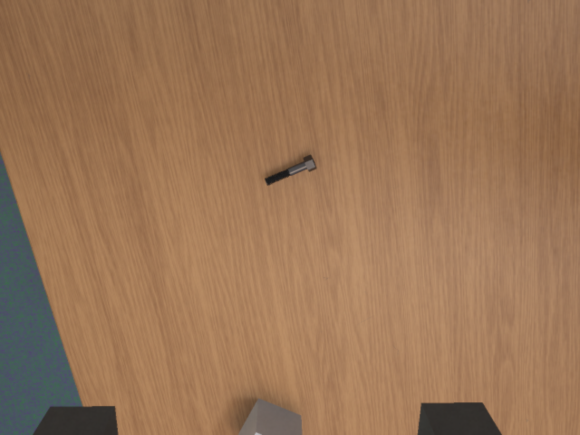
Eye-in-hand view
**Along the viewing direction, how far away is the bolt seen at 293,170?
(a) 27.5 in
(b) 6.3 in
(c) 3.0 in
(d) 13.1 in**
d

**Along the viewing direction, how far away is the surface at 565,195?
(a) 13.7 in
(b) 3.7 in
(c) 7.2 in**
a

**Along the viewing direction, how far away is the surface at 100,156?
(a) 47.5 in
(b) 13.3 in
(c) 25.1 in
(d) 90.0 in**
b

**Along the viewing direction, how far away is the surface at 137,157?
(a) 8.1 in
(b) 21.7 in
(c) 13.3 in
(d) 5.0 in**
c

**Along the viewing direction, how far away is the surface at 514,59?
(a) 12.6 in
(b) 82.4 in
(c) 44.1 in
(d) 23.6 in**
a

**Along the viewing direction, how far away is the surface at 68,261?
(a) 36.1 in
(b) 22.6 in
(c) 14.2 in**
c

**Less than 20 in from the camera: is that where the surface at 28,114 is?
(a) Yes
(b) No**
a

